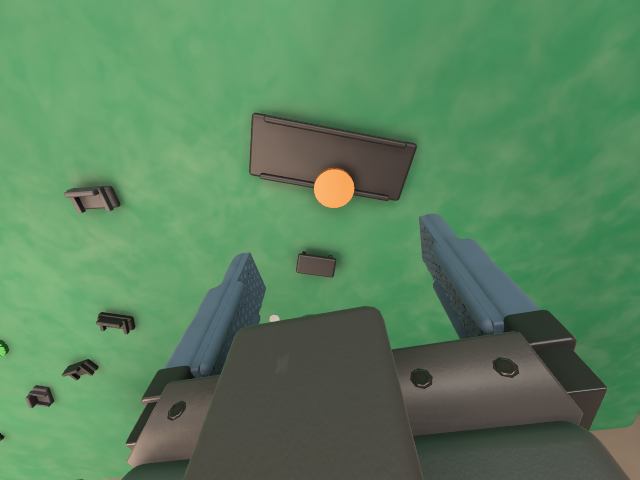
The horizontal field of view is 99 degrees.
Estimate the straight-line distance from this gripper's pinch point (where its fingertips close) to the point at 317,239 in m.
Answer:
0.166

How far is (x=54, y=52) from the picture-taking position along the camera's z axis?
0.774ft

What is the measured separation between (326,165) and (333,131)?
0.033 meters

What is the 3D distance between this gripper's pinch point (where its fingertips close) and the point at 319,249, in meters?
0.172

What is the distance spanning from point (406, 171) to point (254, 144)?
152mm

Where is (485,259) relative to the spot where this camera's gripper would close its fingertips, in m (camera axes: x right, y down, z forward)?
(0.053, -0.001, -0.055)

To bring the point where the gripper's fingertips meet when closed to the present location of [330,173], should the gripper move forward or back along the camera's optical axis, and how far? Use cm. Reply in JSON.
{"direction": "forward", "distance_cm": 10.7}

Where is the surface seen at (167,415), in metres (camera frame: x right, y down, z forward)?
(-0.039, 0.044, 0.069)

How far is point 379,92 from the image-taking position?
0.246 m

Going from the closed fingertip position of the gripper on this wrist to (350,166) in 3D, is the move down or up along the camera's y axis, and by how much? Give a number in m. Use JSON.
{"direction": "up", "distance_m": 0.082}

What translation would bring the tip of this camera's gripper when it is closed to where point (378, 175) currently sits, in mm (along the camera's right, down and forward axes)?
(50, -74, 118)

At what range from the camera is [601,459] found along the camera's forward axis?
4.3 centimetres

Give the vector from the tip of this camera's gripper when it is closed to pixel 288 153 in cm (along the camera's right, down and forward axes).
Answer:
(-4.0, -9.3, 10.9)

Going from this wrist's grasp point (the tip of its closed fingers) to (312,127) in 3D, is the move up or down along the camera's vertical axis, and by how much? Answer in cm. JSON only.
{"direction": "up", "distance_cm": 11.2}

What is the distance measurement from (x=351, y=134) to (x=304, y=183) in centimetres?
6.5

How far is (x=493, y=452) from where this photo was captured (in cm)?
4.7

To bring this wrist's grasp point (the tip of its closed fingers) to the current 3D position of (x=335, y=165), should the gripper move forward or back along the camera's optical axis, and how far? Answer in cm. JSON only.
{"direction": "forward", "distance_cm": 11.4}

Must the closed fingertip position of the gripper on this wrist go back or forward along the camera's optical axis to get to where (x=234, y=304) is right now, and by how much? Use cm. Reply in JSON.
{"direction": "back", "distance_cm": 3.6}

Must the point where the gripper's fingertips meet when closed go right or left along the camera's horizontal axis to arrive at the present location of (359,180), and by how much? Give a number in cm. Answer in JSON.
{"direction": "right", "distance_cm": 3.1}

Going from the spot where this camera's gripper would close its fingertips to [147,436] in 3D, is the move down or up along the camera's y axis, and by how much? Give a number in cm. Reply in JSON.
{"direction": "down", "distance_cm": 3.8}
